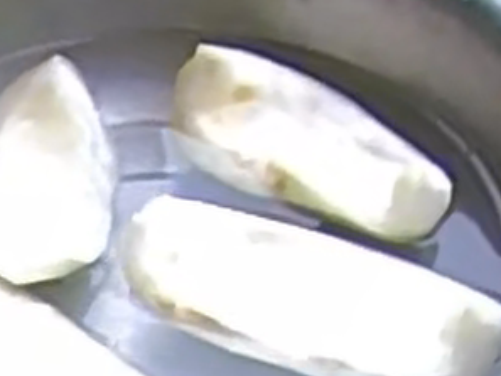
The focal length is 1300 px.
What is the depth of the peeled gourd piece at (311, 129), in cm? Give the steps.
Edges: (173, 88), (450, 207)
Actual size ≈ 12.9 cm
Size in the image = √((450 − 173)² + (207 − 88)²) = 301 px
Depth = focal length × actual size / size in the image = 1300 × 12.9 / 301 = 55.7 cm
